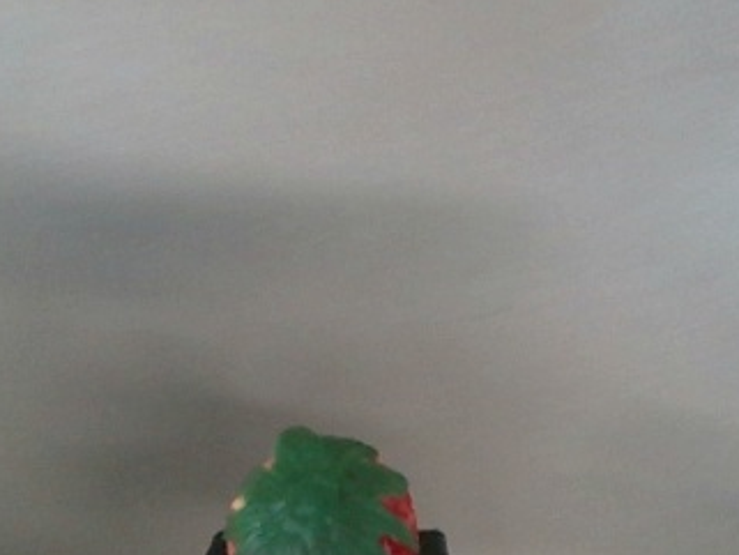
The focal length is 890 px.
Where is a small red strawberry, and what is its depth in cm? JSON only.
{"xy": [323, 521], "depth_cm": 13.1}
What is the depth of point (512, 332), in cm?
25.8
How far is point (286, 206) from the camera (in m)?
0.265
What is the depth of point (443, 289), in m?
0.260
